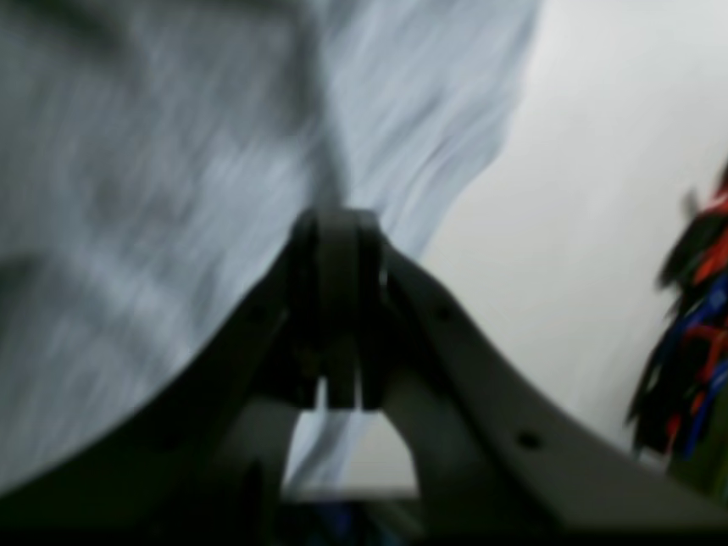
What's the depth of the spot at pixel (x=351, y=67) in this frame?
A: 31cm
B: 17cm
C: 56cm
B

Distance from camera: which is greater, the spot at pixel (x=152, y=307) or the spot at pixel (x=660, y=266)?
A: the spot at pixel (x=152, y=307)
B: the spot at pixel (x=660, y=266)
B

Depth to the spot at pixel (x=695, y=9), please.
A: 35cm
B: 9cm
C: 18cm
A

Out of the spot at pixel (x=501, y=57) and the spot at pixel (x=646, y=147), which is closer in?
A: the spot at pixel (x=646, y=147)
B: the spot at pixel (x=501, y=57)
B

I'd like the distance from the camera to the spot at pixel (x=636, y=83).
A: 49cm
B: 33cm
B

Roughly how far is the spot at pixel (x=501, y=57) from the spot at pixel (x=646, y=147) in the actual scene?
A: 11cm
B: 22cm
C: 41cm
B

